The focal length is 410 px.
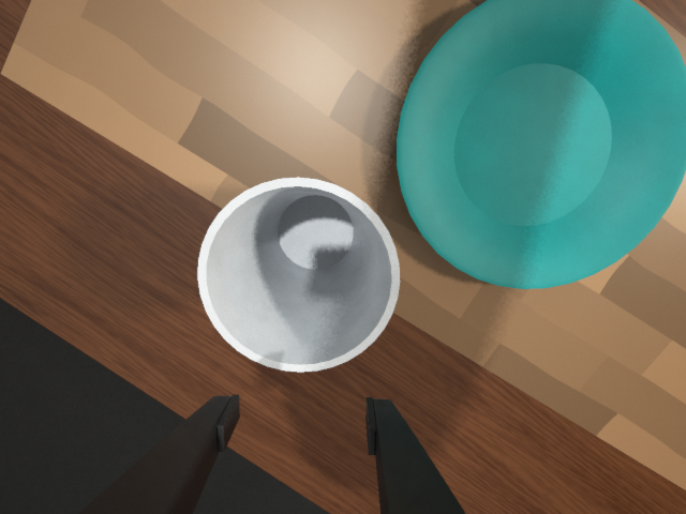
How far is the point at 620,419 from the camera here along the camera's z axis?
0.281 meters

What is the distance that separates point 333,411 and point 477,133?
0.199 metres

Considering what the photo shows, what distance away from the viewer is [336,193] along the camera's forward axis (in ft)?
0.466

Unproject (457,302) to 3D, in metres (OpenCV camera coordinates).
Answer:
(0.072, 0.029, 0.261)

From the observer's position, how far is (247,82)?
23.1 cm

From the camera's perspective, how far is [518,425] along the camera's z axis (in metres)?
0.282

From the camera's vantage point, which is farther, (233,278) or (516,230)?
(516,230)

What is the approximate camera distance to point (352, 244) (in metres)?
0.246

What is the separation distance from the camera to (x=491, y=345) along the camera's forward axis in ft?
0.879

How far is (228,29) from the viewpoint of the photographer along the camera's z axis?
0.225 metres

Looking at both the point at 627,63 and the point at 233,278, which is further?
the point at 627,63

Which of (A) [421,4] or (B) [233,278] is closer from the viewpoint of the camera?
(B) [233,278]

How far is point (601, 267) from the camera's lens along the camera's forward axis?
23.8 cm

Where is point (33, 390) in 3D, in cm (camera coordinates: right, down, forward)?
(-97.1, 41.9, 129.4)

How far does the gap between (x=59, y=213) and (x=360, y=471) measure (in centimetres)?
25.8

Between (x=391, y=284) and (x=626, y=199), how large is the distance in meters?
0.173

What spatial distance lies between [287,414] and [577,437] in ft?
0.656
